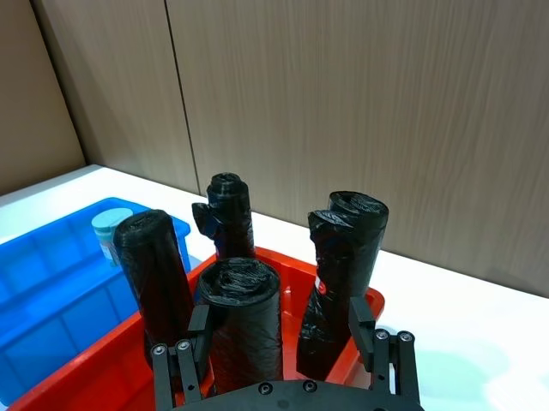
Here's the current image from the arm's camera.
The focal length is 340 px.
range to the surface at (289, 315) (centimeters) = 36.5
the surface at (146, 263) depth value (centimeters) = 23.4
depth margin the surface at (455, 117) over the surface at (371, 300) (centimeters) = 5.7
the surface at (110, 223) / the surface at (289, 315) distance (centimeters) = 24.1
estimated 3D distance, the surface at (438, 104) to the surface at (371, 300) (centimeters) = 22.1
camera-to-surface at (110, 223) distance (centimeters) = 40.9
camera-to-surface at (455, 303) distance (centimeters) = 37.5
